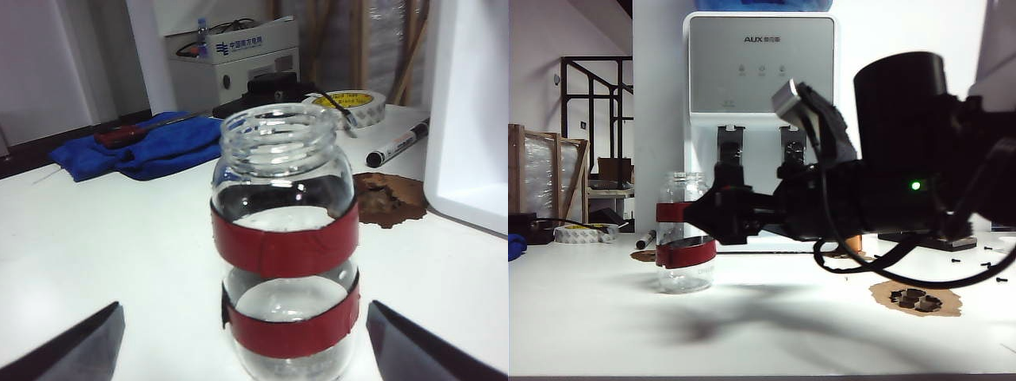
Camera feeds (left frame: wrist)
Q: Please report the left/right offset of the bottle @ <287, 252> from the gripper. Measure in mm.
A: 26 mm to the right
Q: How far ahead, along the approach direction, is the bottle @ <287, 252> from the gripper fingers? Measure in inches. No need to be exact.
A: 2 in
